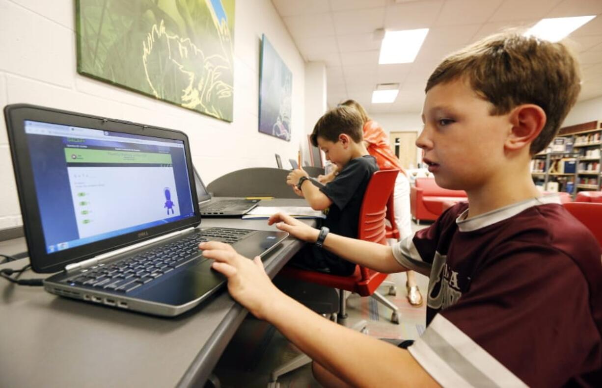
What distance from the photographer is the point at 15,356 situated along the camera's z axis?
0.30m

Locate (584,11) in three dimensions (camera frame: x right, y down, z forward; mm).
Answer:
(2959, -1911, 2996)

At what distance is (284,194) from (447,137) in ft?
3.33

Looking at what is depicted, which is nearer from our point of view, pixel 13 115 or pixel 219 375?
pixel 13 115

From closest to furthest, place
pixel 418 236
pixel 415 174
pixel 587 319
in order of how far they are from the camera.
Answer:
pixel 587 319, pixel 418 236, pixel 415 174

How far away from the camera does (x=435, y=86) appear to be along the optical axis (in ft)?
1.93

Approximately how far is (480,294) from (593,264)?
0.48ft

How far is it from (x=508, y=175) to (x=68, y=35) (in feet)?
3.83

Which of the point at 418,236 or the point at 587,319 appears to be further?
the point at 418,236

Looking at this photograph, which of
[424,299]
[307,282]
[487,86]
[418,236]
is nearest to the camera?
[487,86]

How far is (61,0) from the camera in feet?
2.61

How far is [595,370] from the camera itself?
14.8 inches

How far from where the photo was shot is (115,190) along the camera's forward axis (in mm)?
567

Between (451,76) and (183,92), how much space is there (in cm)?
116

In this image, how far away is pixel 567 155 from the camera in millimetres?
6785

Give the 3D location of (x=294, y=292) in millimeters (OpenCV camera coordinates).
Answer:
(-27, 428, 1253)

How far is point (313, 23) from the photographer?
3.16 metres

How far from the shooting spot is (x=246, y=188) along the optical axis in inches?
59.6

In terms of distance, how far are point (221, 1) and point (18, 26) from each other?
3.87ft

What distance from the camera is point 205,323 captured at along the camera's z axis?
356mm

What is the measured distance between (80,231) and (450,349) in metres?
0.60

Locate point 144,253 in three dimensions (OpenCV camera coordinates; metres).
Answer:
(-0.30, 0.11, 0.55)

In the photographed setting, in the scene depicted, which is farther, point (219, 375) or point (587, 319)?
point (219, 375)
